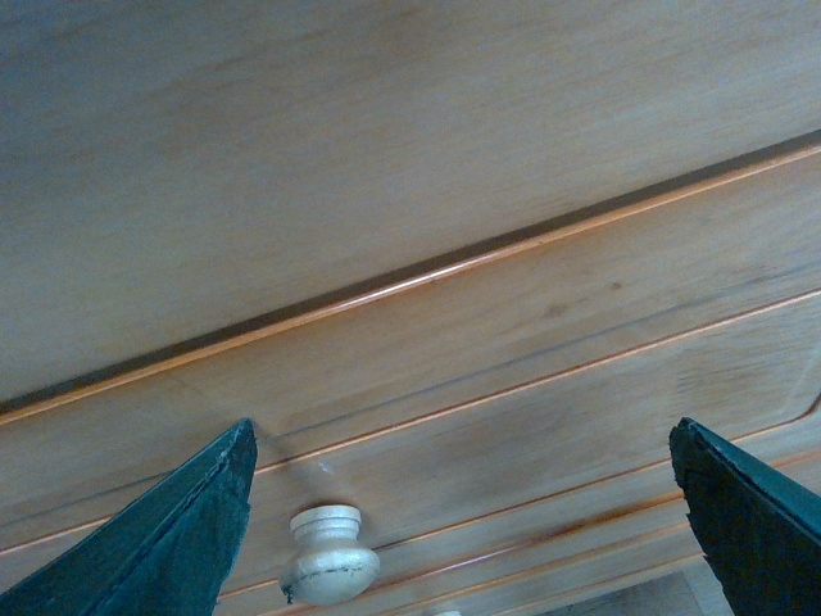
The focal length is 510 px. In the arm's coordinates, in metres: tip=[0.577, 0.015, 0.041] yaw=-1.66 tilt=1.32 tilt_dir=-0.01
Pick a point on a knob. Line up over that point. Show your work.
Knob: pixel (331, 555)
Going straight down, the gripper lands at: (451, 429)
Error right in the image ≈ -0.039 m
Error up in the image ≈ -0.008 m
Image right, in the arm's axes = (cos(yaw), sin(yaw)) = (cos(-1.66), sin(-1.66)) = (-0.089, -0.996)
Image up, in the arm's axes = (-sin(yaw), cos(yaw)) = (0.996, -0.089)
Move = error right × image right + error up × image up = -0.039 × (-0.089, -0.996) + (-0.008) × (0.996, -0.089) = (-0.004, 0.040) m
New position = tip + move = (0.577, 0.015) + (-0.004, 0.040) = (0.573, 0.055) m
Length of the move = √((-0.004)² + 0.040²) = 0.040 m
Lined up before the move (within 0.02 m)? 0.040 ≥ 0.02, so no
